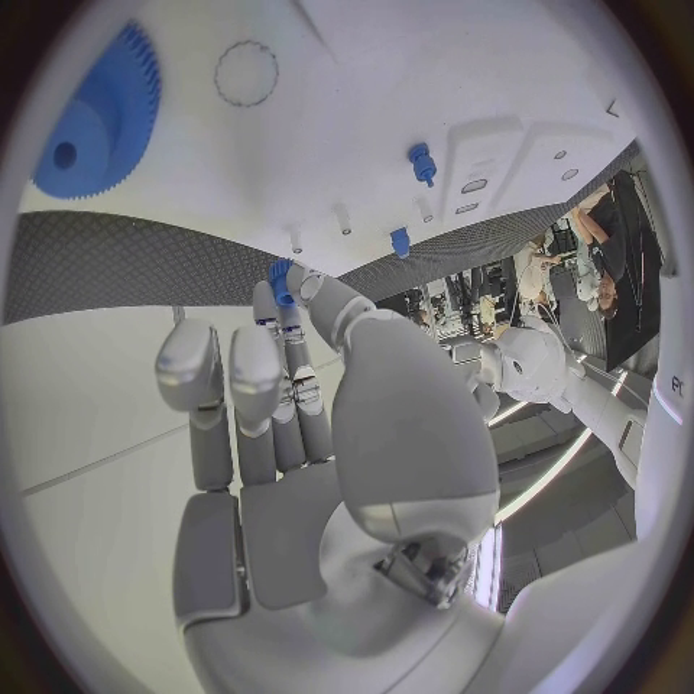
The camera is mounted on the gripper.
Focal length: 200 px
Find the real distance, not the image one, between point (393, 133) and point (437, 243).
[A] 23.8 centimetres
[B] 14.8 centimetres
[A] 23.8 centimetres

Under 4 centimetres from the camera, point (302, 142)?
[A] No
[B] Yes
[A] No

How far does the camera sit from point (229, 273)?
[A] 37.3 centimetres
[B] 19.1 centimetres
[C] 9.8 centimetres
[B] 19.1 centimetres

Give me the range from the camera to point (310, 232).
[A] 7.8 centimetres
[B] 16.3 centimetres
[B] 16.3 centimetres

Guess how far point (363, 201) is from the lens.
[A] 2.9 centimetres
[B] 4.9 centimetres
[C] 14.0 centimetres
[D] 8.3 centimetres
[C] 14.0 centimetres

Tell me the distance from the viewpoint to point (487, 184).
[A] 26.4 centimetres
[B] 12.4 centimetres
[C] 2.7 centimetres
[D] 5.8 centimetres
[B] 12.4 centimetres

